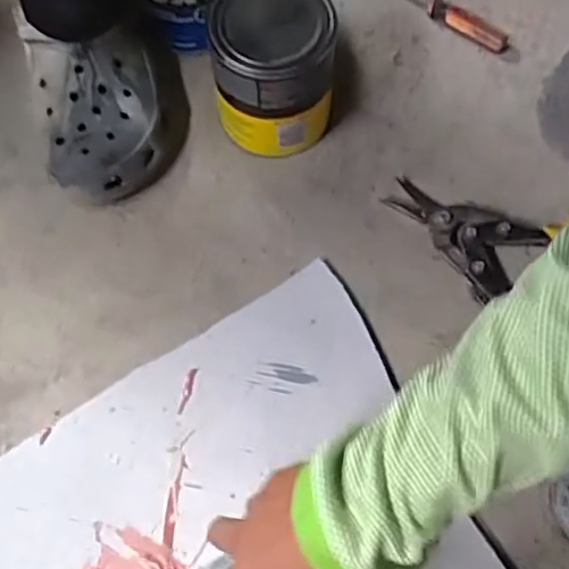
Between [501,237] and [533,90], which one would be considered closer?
[501,237]

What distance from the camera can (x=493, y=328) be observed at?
0.35 meters

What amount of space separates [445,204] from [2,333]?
1.322 feet

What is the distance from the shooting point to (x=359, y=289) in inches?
22.87

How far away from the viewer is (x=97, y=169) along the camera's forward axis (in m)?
0.58

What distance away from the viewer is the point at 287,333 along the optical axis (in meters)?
0.56

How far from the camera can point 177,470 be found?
527 millimetres

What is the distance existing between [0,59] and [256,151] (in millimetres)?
263

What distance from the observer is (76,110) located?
0.59 metres

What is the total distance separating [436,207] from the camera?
601 millimetres

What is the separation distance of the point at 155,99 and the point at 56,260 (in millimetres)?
170

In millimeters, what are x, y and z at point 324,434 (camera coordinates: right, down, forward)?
(32, 119, 541)

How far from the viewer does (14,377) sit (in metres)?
0.56

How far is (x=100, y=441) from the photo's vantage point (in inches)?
21.03

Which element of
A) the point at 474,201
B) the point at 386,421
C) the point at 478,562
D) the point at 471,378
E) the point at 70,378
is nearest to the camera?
the point at 471,378

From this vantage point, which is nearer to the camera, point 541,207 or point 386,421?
point 386,421

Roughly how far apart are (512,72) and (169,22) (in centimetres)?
33.7

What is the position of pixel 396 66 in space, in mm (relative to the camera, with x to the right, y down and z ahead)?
(113, -218, 669)

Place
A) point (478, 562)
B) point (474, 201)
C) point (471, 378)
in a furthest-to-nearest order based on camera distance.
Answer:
point (474, 201) → point (478, 562) → point (471, 378)

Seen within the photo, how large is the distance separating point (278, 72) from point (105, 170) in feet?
0.57

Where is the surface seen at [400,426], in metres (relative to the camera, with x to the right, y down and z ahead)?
(0.063, 0.077, 0.370)

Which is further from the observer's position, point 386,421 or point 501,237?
point 501,237
